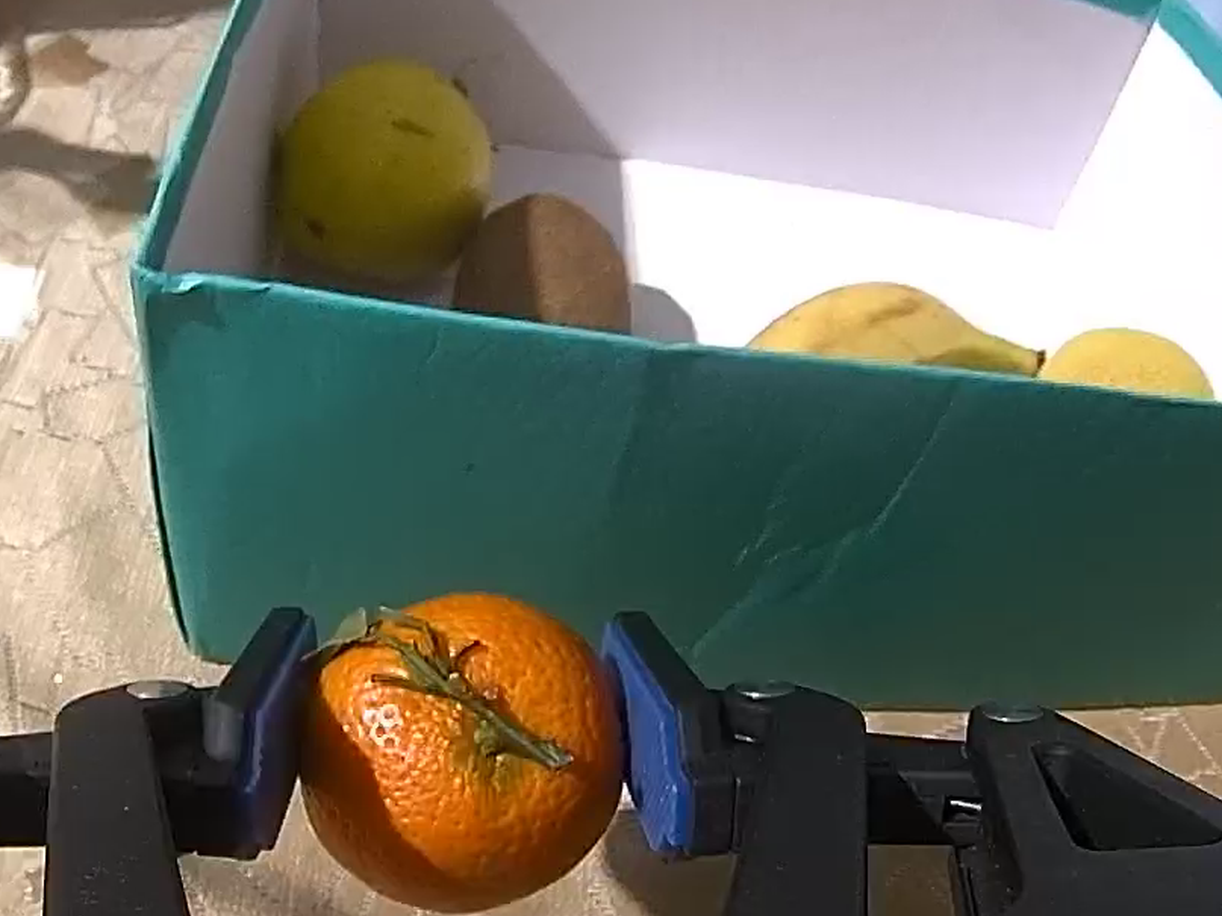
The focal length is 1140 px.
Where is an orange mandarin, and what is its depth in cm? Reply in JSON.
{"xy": [459, 751], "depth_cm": 11.1}
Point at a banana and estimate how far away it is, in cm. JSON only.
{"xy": [891, 324], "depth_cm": 29.2}
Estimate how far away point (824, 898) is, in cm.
6.8
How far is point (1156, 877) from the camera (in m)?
0.06
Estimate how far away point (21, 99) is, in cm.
38.0
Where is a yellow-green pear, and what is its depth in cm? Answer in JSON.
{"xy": [383, 167], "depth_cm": 28.7}
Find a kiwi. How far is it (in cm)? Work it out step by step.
Pixel: (541, 264)
Opposite edges: (465, 245), (628, 271)
Size in pixels = √((628 - 465)² + (271 - 245)²) = 165 px
Physical size ≈ 4.3 cm
Distance = focal length · physical size / size in pixels = 1140 · 4.3 / 165 = 29.7 cm
